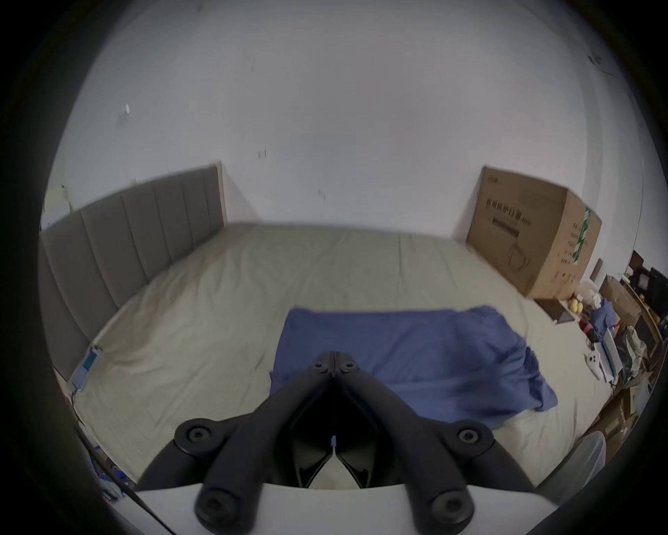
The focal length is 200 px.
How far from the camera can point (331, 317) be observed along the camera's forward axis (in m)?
0.465

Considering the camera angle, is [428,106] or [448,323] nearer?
[448,323]

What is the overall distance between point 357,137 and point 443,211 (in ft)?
2.088

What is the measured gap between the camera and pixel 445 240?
1015 mm

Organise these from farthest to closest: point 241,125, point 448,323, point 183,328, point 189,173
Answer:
1. point 241,125
2. point 189,173
3. point 448,323
4. point 183,328

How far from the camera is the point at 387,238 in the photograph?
94.7 cm

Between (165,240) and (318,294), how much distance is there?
25.36 inches

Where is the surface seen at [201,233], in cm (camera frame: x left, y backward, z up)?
(65.2, -81.5, 17.2)

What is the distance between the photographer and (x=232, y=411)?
0.809 ft

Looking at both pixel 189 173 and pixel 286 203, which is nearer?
pixel 189 173

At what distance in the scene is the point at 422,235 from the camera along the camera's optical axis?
1055 millimetres

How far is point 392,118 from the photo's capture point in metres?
0.779

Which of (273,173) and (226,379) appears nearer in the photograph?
(226,379)

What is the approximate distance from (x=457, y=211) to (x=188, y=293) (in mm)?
1351

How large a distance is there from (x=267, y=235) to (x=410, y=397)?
33.40 inches

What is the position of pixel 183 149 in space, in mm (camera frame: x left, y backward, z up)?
(938, -839, 740)

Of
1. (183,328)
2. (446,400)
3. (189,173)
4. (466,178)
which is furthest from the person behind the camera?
(466,178)

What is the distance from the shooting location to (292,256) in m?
0.724

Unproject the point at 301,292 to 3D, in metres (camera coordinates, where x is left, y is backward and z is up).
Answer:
(0.093, -0.542, -0.067)

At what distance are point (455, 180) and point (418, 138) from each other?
320mm

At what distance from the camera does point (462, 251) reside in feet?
2.981

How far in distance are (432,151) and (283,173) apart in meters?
0.813

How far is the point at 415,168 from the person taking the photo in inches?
35.54
